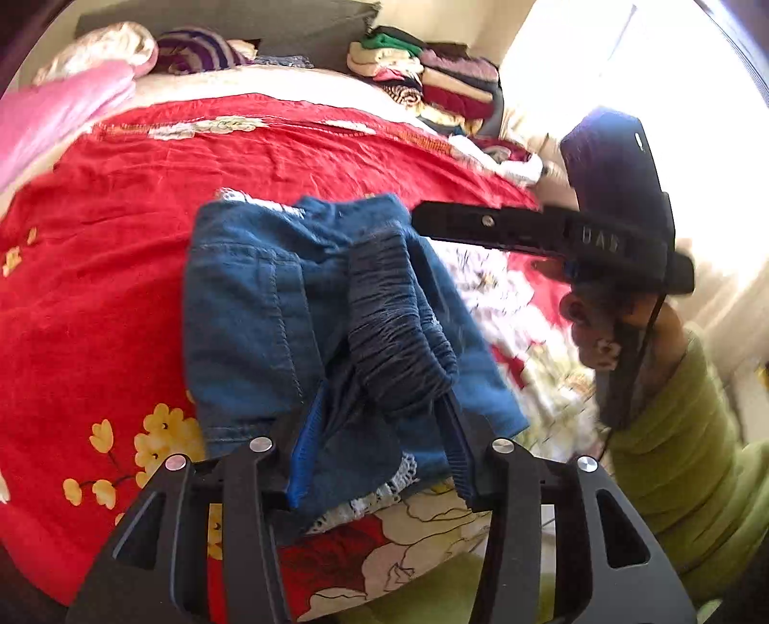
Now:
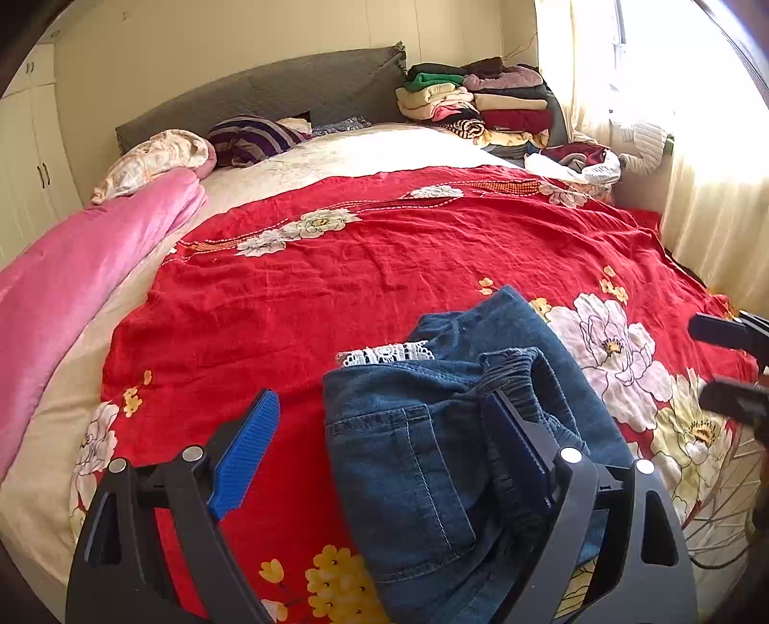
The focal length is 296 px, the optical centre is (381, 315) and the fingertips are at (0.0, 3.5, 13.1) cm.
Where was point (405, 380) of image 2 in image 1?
[279, 227]
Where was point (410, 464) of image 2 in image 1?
[269, 302]
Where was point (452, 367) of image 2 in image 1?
[326, 233]
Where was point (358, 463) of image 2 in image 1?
[213, 290]
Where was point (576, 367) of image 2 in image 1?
[447, 274]
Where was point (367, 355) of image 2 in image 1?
[246, 198]
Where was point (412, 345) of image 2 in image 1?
[289, 208]
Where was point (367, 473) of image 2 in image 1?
[220, 301]
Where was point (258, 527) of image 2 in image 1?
[95, 381]
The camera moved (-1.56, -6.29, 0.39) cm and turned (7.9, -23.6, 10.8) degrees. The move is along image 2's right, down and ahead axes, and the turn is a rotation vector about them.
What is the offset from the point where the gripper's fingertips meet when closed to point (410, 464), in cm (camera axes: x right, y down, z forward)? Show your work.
In image 1: (269, 302)
Lens distortion: too large to triangulate
Depth ≈ 13.9 cm
Right of the camera ≈ 1.5 cm
Down from the camera ≈ 7.7 cm
Offset = (right, down, depth) − fingertips = (1.5, 7.7, 13.9) − (0.0, 3.5, 13.1) = (1.5, 4.2, 0.8) cm
Would closing now pinch that exact spot? no
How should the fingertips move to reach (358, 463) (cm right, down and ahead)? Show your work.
In image 1: (213, 290)
Lens distortion: too large to triangulate
Depth ≈ 14.5 cm
Right of the camera ≈ -1.3 cm
Down from the camera ≈ 8.0 cm
Offset = (right, down, depth) − fingertips = (-1.3, 8.0, 14.5) − (0.0, 3.5, 13.1) = (-1.3, 4.5, 1.4) cm
Would closing now pinch that exact spot? no
